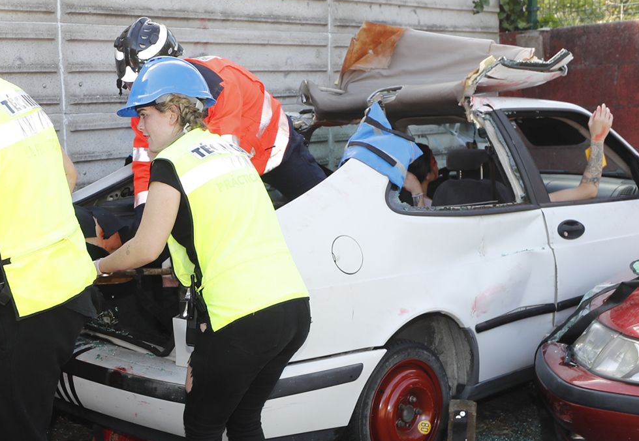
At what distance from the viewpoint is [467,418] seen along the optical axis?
423 cm

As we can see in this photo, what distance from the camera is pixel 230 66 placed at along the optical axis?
14.5 ft

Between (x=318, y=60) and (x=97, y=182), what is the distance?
10.2 feet

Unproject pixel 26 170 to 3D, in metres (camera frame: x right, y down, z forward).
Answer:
(-0.92, -0.16, 2.85)

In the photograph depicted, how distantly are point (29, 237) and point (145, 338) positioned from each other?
105 centimetres

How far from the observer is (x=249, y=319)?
316 cm

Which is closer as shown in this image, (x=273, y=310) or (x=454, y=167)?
(x=273, y=310)

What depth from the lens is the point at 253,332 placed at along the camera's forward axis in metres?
3.17

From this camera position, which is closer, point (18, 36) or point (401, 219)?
point (401, 219)

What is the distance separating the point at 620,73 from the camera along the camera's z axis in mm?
8368

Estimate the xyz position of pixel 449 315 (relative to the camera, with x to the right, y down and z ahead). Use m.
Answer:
(0.58, 0.43, 4.20)

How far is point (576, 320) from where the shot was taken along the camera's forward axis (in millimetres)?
4237

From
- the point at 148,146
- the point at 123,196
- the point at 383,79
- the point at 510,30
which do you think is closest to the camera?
the point at 148,146

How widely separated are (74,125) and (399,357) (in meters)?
2.81

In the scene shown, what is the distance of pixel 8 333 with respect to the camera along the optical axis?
287cm

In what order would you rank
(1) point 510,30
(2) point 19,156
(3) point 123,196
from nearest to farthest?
(2) point 19,156 < (3) point 123,196 < (1) point 510,30

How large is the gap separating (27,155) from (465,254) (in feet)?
7.16

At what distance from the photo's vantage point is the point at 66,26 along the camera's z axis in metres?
5.63

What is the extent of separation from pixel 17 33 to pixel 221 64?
1.65 metres

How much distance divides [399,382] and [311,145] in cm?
266

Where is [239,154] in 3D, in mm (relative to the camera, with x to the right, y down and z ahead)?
(-290, -238, 3342)

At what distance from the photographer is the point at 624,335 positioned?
3800 millimetres

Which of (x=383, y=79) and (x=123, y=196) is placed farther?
(x=383, y=79)
